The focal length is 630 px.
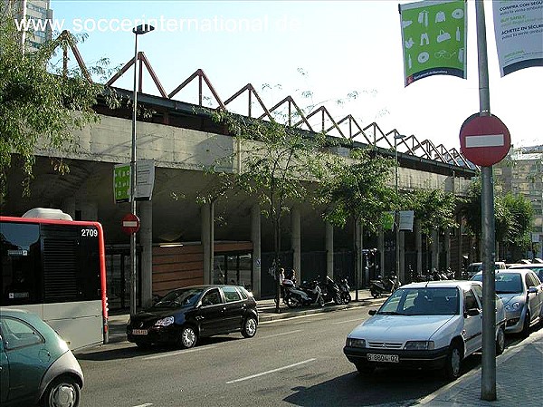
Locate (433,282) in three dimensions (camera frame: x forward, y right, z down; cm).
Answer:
(1155, 295, 144)

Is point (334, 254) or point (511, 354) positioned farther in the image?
point (334, 254)

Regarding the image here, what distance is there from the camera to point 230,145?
2442 cm

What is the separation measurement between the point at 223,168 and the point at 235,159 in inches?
27.2

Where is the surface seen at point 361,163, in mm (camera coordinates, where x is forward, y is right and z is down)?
(29250, 4171, -1845)

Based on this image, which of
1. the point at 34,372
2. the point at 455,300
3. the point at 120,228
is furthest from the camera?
the point at 120,228

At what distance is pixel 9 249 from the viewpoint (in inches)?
440

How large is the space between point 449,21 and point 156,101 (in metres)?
18.0

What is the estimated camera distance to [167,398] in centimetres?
908

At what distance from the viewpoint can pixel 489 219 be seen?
7.64 m

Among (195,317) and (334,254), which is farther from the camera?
(334,254)

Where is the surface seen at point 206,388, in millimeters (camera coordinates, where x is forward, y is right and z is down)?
(9773, -1002, 2858)

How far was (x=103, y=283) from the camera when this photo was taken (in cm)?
1263

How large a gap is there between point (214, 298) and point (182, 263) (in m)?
10.3

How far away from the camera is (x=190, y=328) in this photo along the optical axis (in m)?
14.8

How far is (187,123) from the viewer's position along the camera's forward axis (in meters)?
28.7

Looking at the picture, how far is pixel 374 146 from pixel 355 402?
24.5 metres

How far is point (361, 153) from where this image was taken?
29094 mm

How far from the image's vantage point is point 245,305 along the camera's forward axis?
16.6m

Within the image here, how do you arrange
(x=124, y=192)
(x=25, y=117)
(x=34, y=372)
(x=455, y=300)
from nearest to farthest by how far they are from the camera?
(x=34, y=372)
(x=455, y=300)
(x=25, y=117)
(x=124, y=192)

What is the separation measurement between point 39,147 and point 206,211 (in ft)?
33.5

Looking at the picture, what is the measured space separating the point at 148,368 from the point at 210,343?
393 centimetres

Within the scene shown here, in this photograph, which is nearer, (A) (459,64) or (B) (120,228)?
(A) (459,64)
